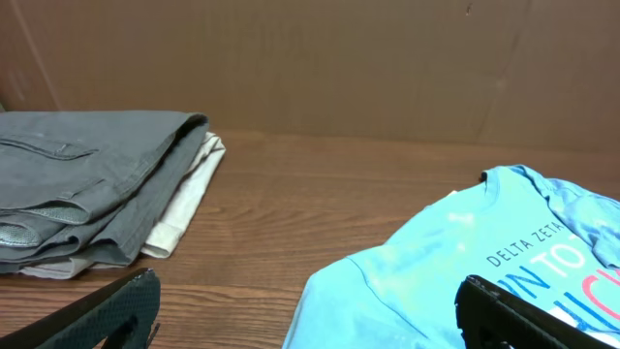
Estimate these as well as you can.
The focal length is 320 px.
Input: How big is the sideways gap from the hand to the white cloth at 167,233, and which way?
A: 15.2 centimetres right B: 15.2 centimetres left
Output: B
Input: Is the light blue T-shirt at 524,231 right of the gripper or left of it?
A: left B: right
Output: B
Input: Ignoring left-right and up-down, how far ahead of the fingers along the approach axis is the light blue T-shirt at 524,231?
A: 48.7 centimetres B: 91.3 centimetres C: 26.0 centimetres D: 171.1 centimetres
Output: C
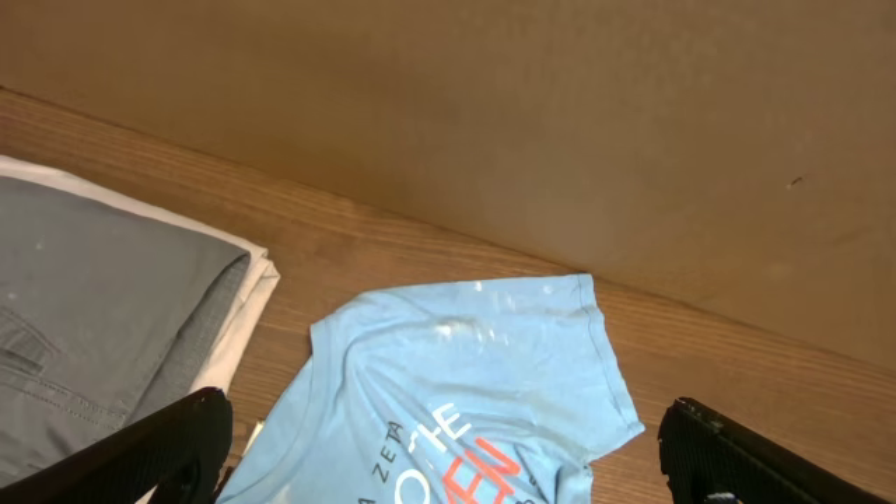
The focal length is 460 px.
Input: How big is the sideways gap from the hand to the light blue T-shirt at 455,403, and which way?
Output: 0.6 centimetres right
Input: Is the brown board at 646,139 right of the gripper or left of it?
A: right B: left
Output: A
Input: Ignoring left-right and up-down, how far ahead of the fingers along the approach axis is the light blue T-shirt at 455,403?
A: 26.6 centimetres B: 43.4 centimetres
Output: A
